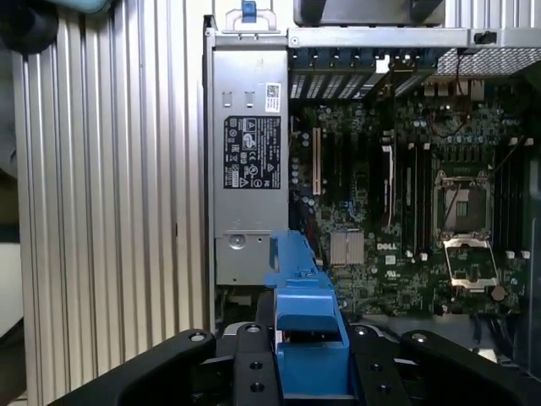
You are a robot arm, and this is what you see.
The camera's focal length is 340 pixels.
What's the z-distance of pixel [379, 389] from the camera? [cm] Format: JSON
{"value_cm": 9.0}
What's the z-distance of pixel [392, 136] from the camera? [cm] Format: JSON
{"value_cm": 37.4}
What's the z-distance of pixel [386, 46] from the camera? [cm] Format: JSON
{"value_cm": 28.9}
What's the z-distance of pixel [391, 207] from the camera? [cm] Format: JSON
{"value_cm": 37.5}
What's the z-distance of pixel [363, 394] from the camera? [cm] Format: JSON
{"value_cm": 8.8}
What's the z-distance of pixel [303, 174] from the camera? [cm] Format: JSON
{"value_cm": 44.0}
